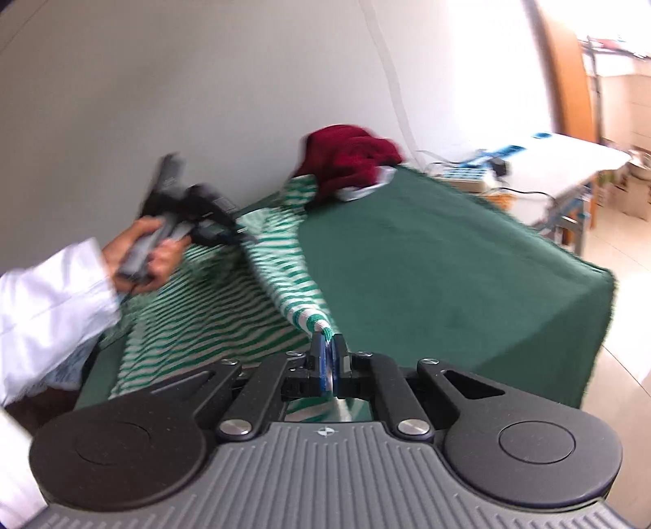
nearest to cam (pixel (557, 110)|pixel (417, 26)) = Pixel (417, 26)
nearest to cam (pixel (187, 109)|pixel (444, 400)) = Pixel (444, 400)
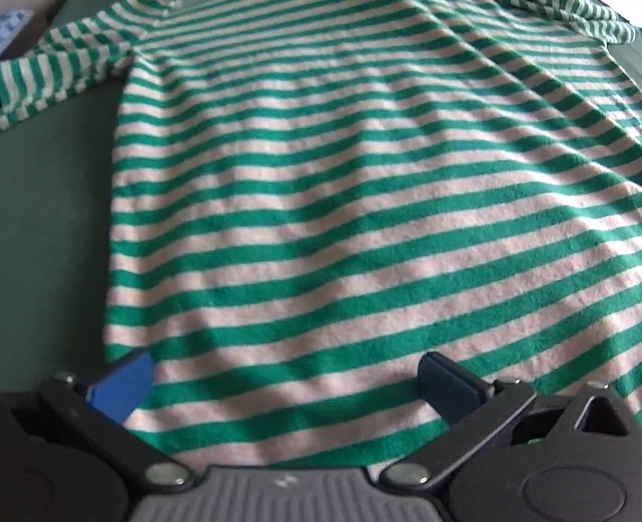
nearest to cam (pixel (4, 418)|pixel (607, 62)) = Pixel (4, 418)
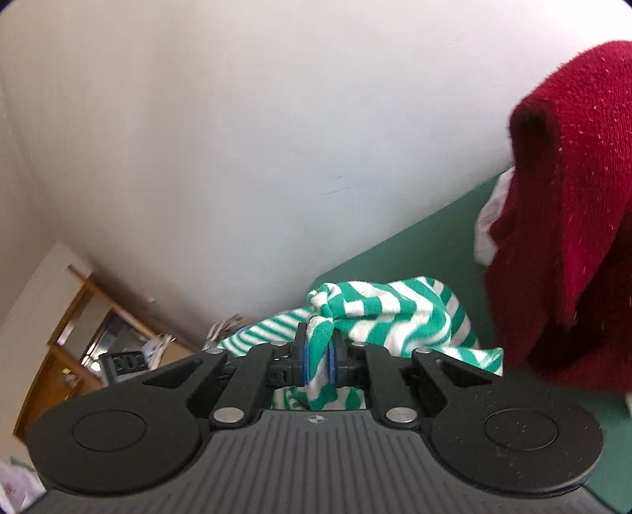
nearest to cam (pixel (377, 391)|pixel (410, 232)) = Pixel (377, 391)
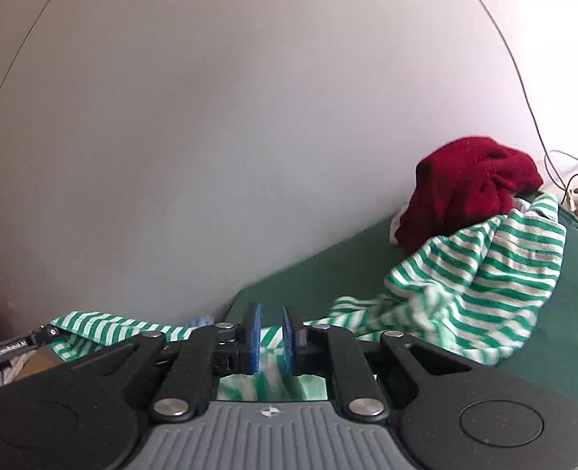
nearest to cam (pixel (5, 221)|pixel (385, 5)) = Pixel (385, 5)
